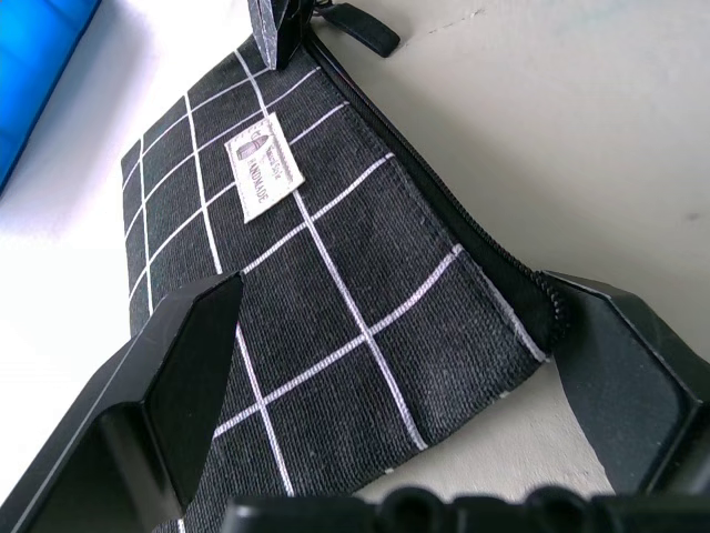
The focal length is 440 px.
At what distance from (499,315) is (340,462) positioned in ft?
0.194

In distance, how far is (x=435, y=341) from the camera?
0.375ft

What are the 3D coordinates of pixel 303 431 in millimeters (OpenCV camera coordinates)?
(-15, 47, 127)

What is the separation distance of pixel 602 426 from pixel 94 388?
8.3 centimetres

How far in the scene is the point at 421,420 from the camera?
0.113m

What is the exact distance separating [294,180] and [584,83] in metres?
0.100

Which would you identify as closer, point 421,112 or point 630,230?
point 630,230

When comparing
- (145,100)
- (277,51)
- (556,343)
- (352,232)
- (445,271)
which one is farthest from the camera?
(145,100)

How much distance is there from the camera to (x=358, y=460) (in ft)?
0.389

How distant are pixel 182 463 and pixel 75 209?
28.9 cm

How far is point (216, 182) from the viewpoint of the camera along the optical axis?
7.32 inches

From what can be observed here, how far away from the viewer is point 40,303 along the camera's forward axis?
275 millimetres

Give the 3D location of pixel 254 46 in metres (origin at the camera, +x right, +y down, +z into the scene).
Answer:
(-0.051, -0.111, 0.221)

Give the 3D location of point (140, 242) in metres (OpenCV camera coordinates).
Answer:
(-0.099, -0.011, 0.202)

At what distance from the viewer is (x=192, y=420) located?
7.2cm

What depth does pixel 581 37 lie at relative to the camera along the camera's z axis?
143 mm

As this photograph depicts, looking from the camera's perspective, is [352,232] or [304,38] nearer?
[352,232]

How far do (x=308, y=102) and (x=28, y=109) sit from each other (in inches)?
13.59

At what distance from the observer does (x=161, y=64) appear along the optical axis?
0.313 metres

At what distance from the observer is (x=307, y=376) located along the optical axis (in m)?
0.132

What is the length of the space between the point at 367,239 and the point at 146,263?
0.109 m

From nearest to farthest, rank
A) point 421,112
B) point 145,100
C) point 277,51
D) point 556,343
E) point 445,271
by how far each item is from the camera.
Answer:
point 556,343 < point 445,271 < point 421,112 < point 277,51 < point 145,100

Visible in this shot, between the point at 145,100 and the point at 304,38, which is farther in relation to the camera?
the point at 145,100
